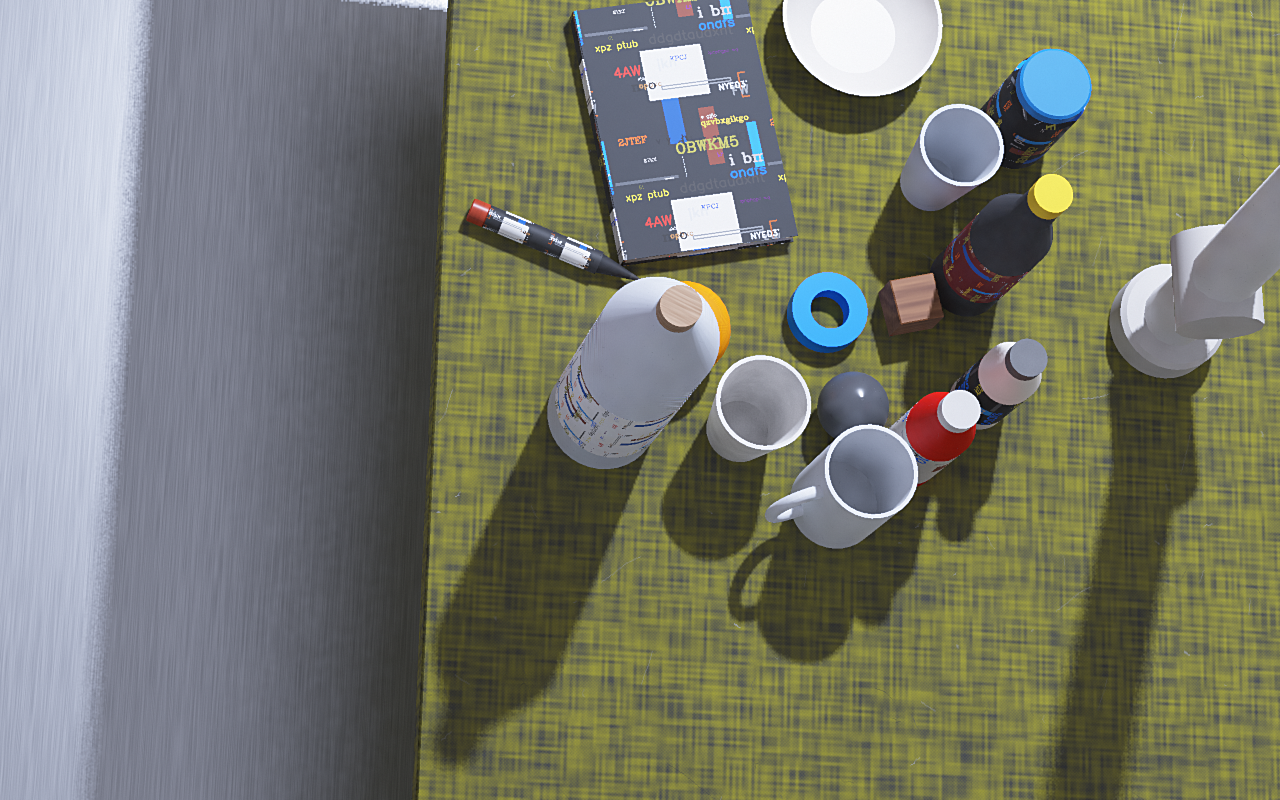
Let me know the depth of the spot at (826,496). A rough figure will do. I'd estimate 8 feet.
Estimate the distance from the camera to the ball at (852,403). A rough figure will do. Approximately 8 feet.
Depth reading at the block at (911,304)? A rough figure will do. I'd estimate 8 feet.
In this picture, how far from the camera is the marker at (545,240)? A rough figure will do. That's 8 feet.
Is it the spot at (842,276) or the spot at (240,200) that's farther from the camera? Looks like the spot at (240,200).
